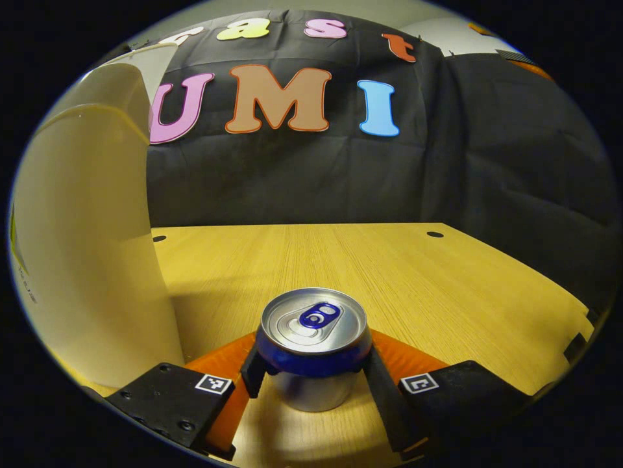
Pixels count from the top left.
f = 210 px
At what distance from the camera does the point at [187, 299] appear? 0.239 m
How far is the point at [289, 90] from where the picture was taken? 0.495 m
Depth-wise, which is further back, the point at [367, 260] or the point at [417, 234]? The point at [417, 234]
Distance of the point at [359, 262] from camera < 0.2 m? No
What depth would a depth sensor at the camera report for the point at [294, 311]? 0.111 m
